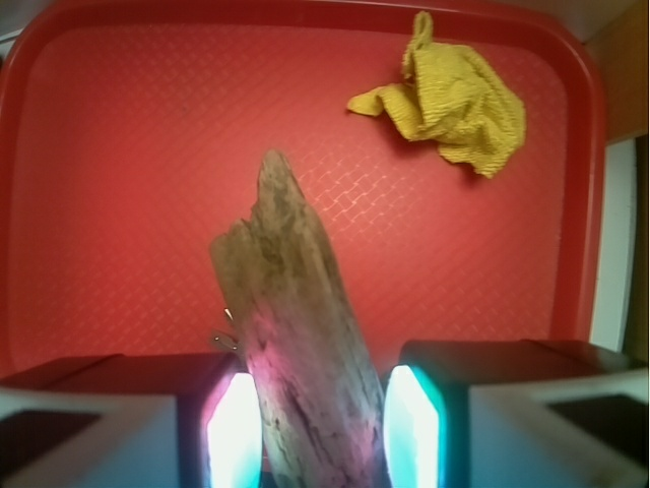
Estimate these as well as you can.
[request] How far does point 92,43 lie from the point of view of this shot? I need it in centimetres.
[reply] 21.5 cm
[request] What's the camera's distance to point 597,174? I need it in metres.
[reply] 0.193 m
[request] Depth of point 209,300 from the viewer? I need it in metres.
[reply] 0.214 m
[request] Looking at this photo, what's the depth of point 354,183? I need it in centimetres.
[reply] 20.9 cm
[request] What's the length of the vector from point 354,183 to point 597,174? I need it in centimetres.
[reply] 15.1 cm
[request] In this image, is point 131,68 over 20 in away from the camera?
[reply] no
